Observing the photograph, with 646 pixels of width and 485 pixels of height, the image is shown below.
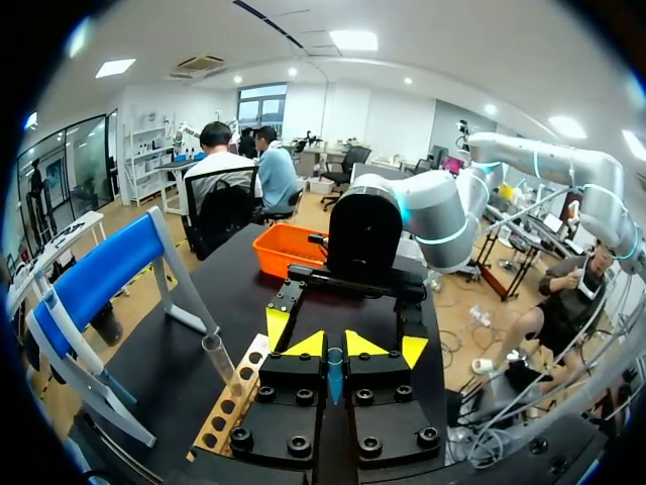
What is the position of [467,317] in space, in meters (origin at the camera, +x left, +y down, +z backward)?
(-1.154, 0.557, -1.530)

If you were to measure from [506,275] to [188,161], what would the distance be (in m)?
4.770

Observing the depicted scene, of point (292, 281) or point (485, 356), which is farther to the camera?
point (485, 356)

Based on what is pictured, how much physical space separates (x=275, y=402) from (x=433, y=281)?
6.705ft

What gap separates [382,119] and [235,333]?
203.46 inches

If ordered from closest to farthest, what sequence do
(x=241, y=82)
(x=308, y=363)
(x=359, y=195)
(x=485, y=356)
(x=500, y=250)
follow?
(x=308, y=363) < (x=359, y=195) < (x=485, y=356) < (x=500, y=250) < (x=241, y=82)

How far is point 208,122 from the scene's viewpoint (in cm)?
403.5

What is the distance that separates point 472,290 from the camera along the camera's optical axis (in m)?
1.865

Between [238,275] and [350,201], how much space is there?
1.562 feet

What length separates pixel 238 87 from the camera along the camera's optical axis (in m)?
4.211

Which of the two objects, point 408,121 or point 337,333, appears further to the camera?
point 408,121

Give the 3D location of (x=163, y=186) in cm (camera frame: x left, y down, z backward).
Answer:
(265.2, -103.6, -242.7)

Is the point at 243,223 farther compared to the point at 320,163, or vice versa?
the point at 320,163

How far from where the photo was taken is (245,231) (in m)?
0.760

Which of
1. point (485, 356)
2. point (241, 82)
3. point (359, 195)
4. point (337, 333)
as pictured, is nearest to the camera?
point (359, 195)

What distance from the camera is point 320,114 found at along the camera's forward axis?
4.435 metres

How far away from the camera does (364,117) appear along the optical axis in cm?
417.8

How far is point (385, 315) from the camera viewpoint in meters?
0.501

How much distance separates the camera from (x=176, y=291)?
1.481 feet

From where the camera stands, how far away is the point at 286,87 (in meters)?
4.209

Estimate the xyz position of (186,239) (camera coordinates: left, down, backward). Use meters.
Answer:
(1.702, -0.152, -2.051)

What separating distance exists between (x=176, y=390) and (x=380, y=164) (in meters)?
3.575

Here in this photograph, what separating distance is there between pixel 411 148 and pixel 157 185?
5705mm
